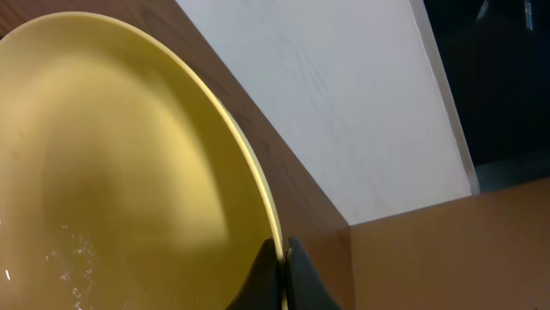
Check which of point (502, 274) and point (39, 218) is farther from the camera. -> point (502, 274)
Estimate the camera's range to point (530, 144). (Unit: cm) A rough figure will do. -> approx. 70 centimeters
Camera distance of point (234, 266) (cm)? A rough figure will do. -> approx. 11 centimeters
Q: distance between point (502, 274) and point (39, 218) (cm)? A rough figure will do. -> approx. 83 centimeters
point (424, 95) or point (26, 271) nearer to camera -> point (26, 271)
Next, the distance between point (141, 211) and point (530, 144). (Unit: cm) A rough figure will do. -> approx. 90 centimeters
